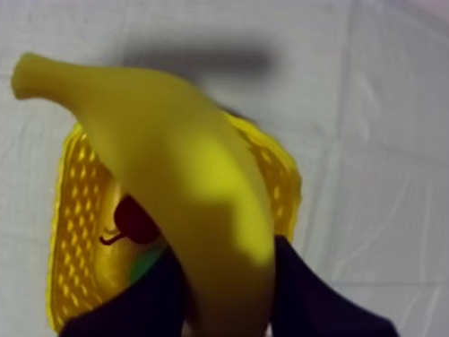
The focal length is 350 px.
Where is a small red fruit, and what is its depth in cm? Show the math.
Location: (137, 223)
Endpoints: (114, 218), (156, 237)
Span in pixels = √((156 - 114)² + (237 - 218)²) = 46 px
Physical span ≈ 4.1 cm
Depth = focal length × physical span / span in pixels = 350 × 4.1 / 46 = 31.2 cm
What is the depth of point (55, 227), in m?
0.209
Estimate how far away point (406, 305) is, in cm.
42.0
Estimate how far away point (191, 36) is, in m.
0.327
